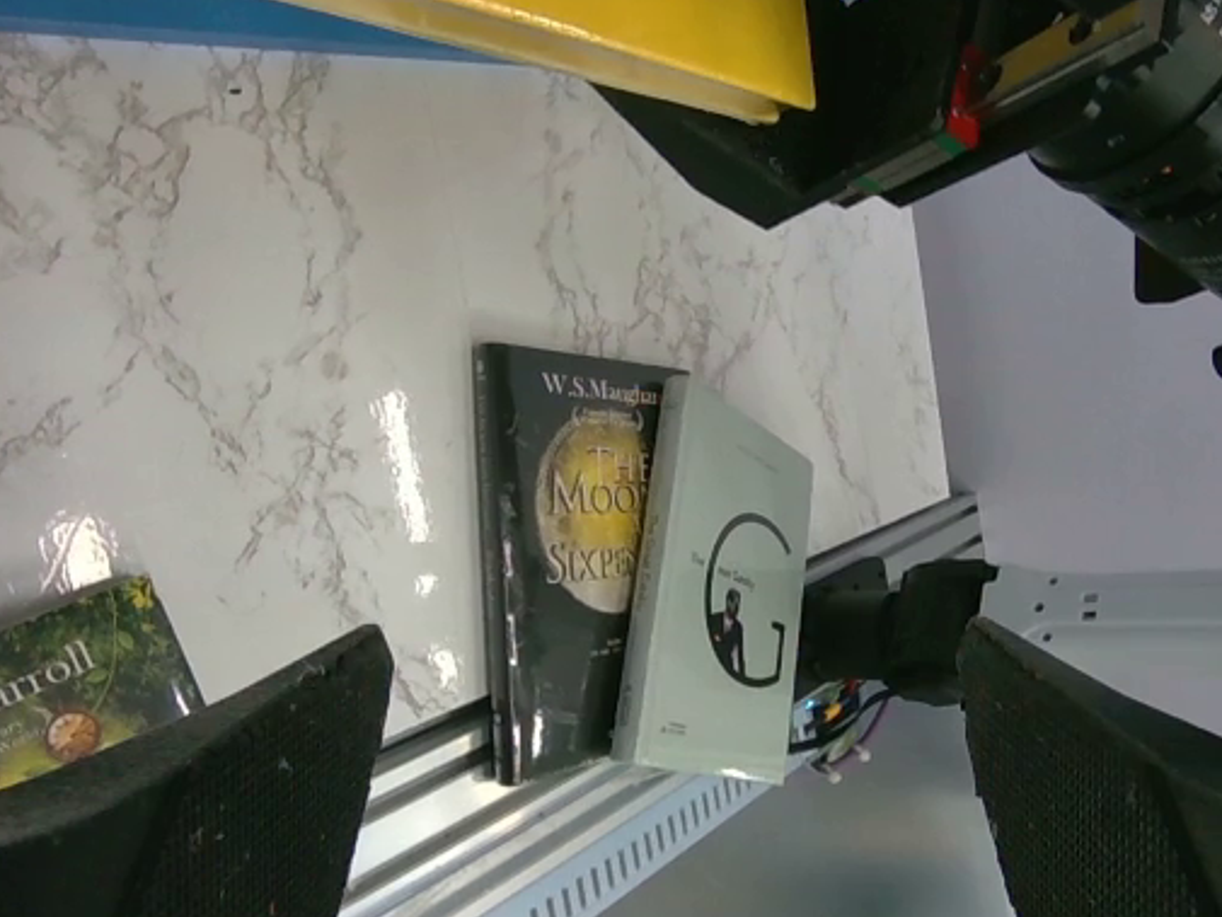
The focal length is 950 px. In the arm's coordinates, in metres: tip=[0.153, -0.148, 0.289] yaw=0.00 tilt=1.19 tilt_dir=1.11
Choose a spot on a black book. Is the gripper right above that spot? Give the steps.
Black book: pixel (565, 422)
Spot straight below the gripper: (97, 619)
Offset right in the image: about 0.213 m
Offset up in the image: about 0.100 m
Image right, in the arm's axes = (cos(yaw), sin(yaw)) = (cos(0.00), sin(0.00)) = (1.000, 0.000)
Image up, in the arm's axes = (-sin(yaw), cos(yaw)) = (0.000, 1.000)
Move = offset right * image right + offset up * image up = 0.213 * (1.000, 0.000) + 0.100 * (0.000, 1.000) = (0.213, 0.100) m
Target = tip + move = (0.153, -0.148) + (0.213, 0.100) = (0.366, -0.048) m
Distance to move = sqrt(0.213^2 + 0.100^2) = 0.235 m
Lined up (within 0.02 m)? 0.235 >= 0.02, so no
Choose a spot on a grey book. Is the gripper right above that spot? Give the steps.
Grey book: pixel (705, 705)
Spot straight below the gripper: (97, 619)
Offset right in the image: about 0.303 m
Offset up in the image: about -0.051 m
Image right, in the arm's axes = (cos(yaw), sin(yaw)) = (cos(0.00), sin(0.00)) = (1.000, 0.000)
Image up, in the arm's axes = (-sin(yaw), cos(yaw)) = (0.000, 1.000)
Move = offset right * image right + offset up * image up = 0.303 * (1.000, 0.000) + (-0.051) * (0.000, 1.000) = (0.303, -0.051) m
Target = tip + move = (0.153, -0.148) + (0.303, -0.051) = (0.456, -0.199) m
Distance to move = sqrt(0.303^2 + (-0.051)^2) = 0.307 m
Lined up (within 0.02 m)? 0.307 >= 0.02, so no
